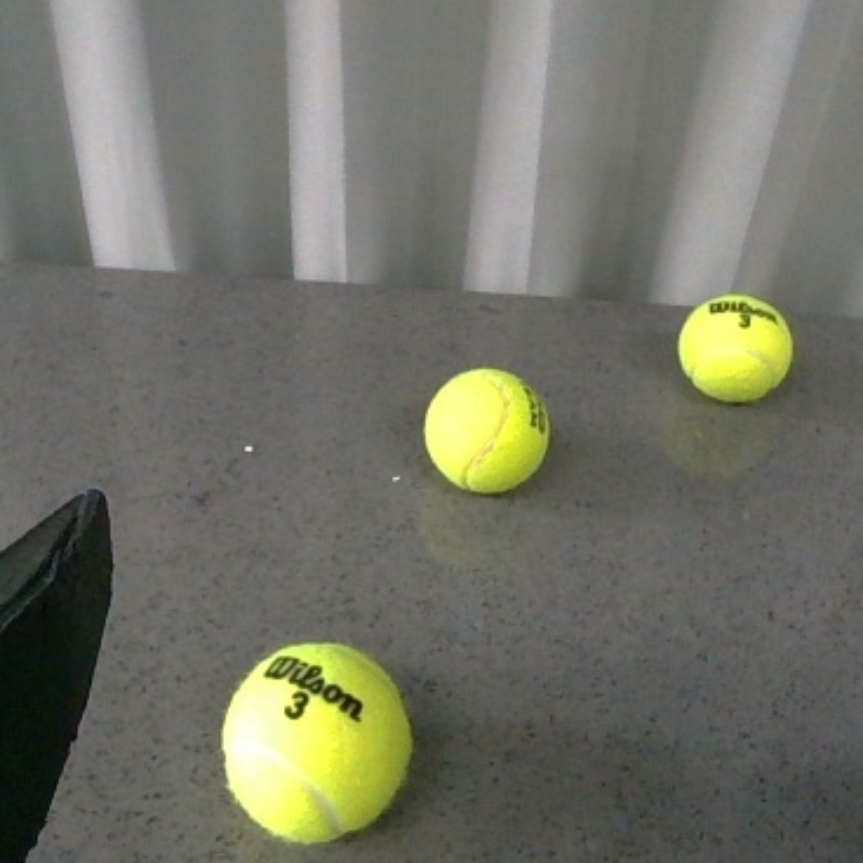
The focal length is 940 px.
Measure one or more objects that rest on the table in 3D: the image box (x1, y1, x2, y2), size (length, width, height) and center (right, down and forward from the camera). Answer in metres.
- yellow tennis ball: [221, 644, 412, 844]; [0.056, 0.054, 0.061]; [-0.040, 0.118, 0.341] m

